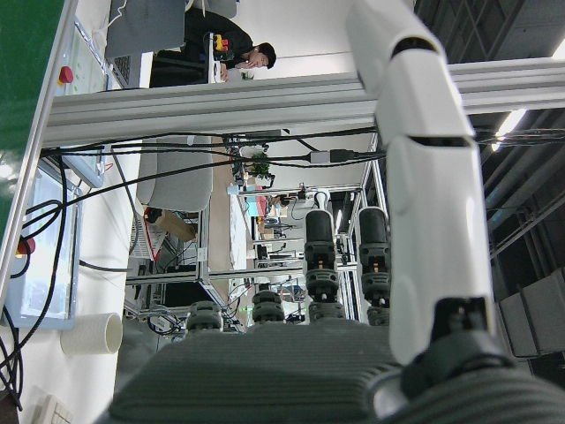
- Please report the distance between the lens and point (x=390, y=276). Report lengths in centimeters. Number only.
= 17.9
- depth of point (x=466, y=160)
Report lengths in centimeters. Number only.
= 7.7
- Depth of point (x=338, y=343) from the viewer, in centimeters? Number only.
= 9.4
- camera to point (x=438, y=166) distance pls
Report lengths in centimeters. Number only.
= 7.7
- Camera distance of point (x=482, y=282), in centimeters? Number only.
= 7.2
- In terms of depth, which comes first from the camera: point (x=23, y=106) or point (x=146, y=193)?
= point (x=23, y=106)
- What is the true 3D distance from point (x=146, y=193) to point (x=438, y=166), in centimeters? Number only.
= 175.9
